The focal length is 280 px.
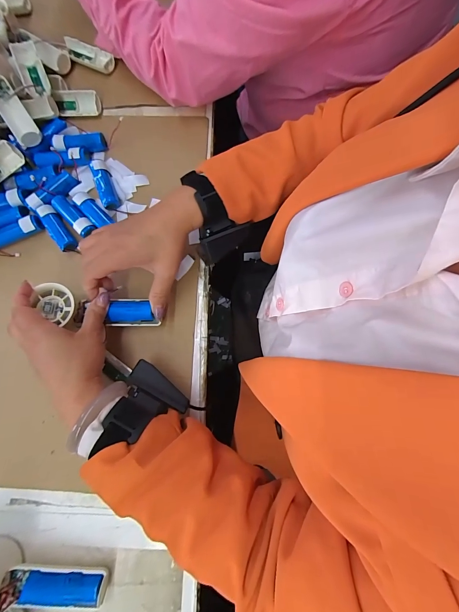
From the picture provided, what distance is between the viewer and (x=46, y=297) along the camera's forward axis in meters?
0.328

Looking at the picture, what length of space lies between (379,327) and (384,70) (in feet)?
1.171

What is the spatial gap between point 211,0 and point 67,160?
264 mm

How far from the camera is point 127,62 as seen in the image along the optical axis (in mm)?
365

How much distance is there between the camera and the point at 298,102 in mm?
404

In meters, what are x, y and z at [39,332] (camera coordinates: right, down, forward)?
(-0.189, 0.025, 0.285)

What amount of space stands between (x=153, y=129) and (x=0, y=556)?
0.554m

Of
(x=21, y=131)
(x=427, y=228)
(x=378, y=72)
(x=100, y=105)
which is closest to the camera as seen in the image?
(x=427, y=228)

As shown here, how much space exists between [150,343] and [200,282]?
0.329 feet

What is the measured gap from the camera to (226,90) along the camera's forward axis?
14.14 inches

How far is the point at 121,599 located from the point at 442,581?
1.090 ft

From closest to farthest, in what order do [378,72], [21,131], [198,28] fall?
[198,28] → [378,72] → [21,131]

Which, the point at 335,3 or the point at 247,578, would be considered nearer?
the point at 247,578

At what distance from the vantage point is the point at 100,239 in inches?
12.14

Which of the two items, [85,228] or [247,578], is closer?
[247,578]

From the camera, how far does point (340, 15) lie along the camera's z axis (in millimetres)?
261

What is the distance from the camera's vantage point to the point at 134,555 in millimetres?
325

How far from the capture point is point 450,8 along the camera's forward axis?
0.296 meters

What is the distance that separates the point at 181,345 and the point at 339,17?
0.391 metres

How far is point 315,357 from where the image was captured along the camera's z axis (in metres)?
0.205

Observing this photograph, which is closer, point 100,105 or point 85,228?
point 85,228

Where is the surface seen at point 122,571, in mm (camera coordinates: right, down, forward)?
(-113, 280, 322)

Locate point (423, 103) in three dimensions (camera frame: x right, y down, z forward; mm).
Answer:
(140, -147, 196)
